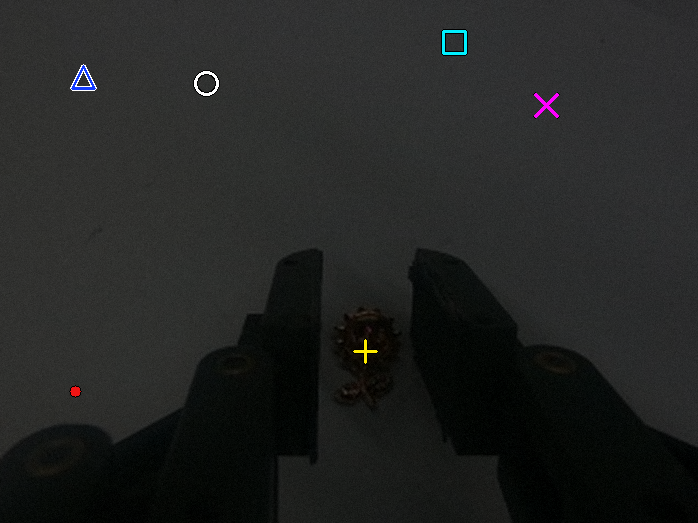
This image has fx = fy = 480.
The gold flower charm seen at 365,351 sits 10.6 cm from the camera.
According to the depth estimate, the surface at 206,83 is 13.6 cm from the camera.
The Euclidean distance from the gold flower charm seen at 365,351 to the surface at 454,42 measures 9.7 cm.
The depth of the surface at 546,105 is 13.5 cm.
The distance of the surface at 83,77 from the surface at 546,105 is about 13.5 cm.
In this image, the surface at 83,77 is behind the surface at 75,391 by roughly 3.1 cm.
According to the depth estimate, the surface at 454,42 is 14.2 cm from the camera.
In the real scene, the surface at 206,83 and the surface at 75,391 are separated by 9.0 cm, point to point.
